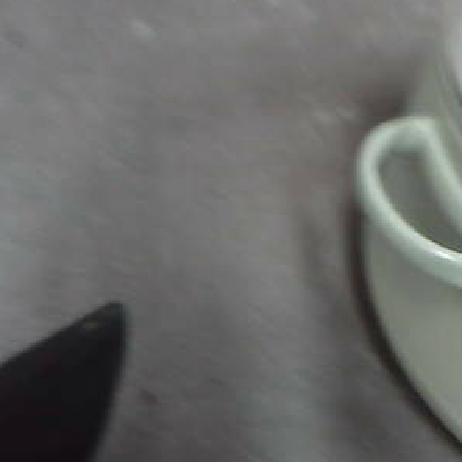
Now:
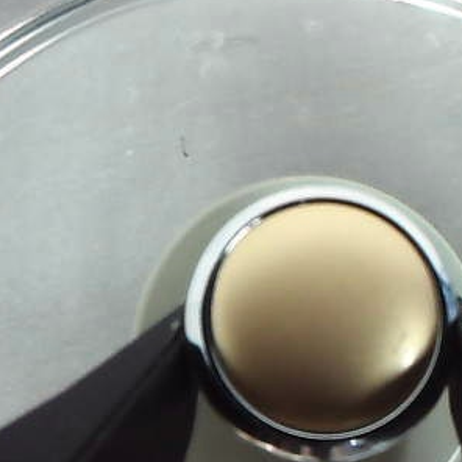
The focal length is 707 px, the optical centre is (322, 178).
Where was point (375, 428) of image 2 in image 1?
moved
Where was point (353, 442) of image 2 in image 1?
moved
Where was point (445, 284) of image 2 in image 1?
moved
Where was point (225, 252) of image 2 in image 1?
moved
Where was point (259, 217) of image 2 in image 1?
moved
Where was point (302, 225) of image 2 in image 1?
out of view
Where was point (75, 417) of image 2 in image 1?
on the gripper
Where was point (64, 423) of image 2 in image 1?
on the gripper
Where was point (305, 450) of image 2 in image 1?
moved
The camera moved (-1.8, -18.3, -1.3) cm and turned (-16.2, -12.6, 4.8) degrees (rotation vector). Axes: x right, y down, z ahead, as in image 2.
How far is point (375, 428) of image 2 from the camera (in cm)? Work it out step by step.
In image 1: it moved, so can't triangulate
Depth by eye ≈ 10.3 cm
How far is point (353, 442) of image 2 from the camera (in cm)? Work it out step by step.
In image 1: it moved, so can't triangulate
Depth by eye ≈ 10.3 cm
